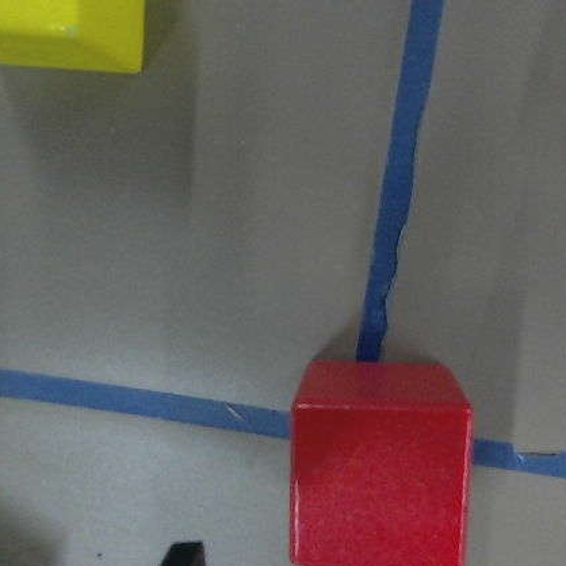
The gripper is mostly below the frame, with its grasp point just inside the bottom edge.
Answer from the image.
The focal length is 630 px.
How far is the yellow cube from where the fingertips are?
About 0.155 m straight-line.
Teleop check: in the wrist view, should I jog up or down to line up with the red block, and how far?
Jog 0.023 m up.
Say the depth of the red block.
The red block sits about 0.169 m away.
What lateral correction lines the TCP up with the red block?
Should be 0.003 m left.
